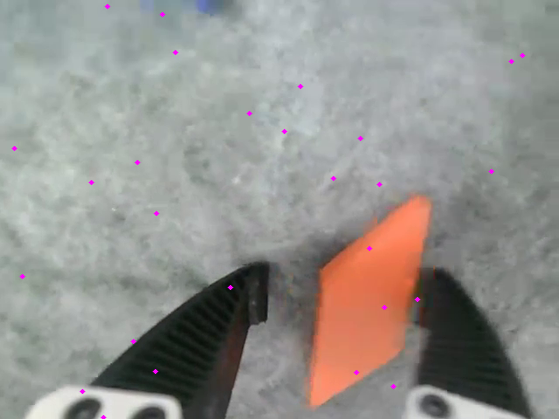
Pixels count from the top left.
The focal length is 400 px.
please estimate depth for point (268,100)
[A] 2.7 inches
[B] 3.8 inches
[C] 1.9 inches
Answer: B
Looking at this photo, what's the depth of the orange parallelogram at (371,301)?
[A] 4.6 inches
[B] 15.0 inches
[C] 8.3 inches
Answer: A
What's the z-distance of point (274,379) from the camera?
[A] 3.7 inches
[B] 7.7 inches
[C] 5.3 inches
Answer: C
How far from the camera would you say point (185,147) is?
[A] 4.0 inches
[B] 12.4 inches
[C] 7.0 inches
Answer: A
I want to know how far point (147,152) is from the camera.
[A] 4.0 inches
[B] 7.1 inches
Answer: A
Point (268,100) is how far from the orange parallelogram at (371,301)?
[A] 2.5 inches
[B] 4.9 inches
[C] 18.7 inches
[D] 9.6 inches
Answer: A
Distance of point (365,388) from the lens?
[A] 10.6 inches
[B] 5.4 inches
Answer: B
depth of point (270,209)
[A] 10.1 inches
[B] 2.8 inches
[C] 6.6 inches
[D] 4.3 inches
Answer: D
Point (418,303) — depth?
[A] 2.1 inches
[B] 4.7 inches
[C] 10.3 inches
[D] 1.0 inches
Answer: B
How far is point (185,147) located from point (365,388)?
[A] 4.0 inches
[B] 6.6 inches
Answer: A
